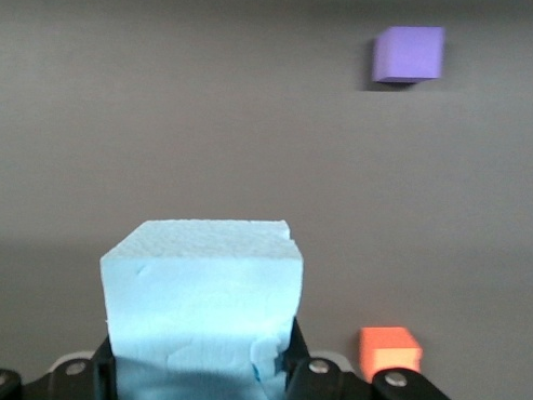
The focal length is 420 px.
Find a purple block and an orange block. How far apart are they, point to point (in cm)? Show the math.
Purple block: pixel (409, 52), depth ~ 50.3 cm
Orange block: pixel (387, 348), depth ~ 56.0 cm
Gap in the image plane ~ 38.1 cm
Depth gap = 56.0 - 50.3 = 5.7 cm
Total distance = sqrt(gap in the image plane**2 + depth gap**2) = sqrt(38.1**2 + 5.7**2) = 38.5 cm
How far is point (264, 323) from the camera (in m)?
0.132
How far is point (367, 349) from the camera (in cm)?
59.0
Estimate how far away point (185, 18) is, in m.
0.564
